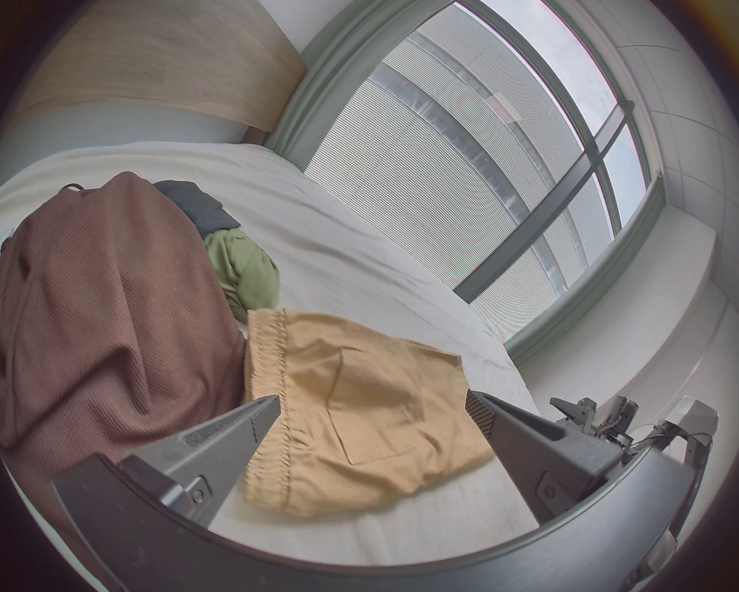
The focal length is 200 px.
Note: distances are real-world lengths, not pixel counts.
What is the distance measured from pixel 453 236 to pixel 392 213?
0.428 m

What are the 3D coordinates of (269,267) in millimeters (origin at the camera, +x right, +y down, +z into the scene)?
(-127, -37, 238)

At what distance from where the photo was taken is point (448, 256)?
4.229 feet

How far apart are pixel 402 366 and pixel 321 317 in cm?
15.4

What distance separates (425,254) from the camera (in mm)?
1282

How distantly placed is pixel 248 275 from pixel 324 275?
179mm

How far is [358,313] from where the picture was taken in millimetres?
362

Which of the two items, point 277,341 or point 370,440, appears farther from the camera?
point 370,440

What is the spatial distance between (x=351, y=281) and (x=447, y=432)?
330 mm

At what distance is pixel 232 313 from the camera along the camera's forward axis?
0.184 metres

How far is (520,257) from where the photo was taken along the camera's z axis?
118.1 cm

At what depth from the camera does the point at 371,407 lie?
0.695 ft

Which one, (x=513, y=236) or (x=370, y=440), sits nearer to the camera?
(x=370, y=440)

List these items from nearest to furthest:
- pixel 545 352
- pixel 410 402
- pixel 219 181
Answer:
pixel 410 402 < pixel 219 181 < pixel 545 352

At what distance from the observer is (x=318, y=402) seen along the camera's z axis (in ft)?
0.564

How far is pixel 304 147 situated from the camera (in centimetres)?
84.2

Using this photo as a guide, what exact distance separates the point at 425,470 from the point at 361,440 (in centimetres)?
9.2

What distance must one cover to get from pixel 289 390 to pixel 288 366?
0.021m

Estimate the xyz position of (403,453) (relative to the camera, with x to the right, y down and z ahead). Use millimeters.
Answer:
(38, 177, 186)

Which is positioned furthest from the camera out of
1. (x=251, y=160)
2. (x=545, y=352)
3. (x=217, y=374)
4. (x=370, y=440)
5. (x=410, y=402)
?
(x=545, y=352)

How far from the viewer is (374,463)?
0.487 ft

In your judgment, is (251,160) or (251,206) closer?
(251,206)

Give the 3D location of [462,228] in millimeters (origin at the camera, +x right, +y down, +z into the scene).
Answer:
(600, -432, 1181)
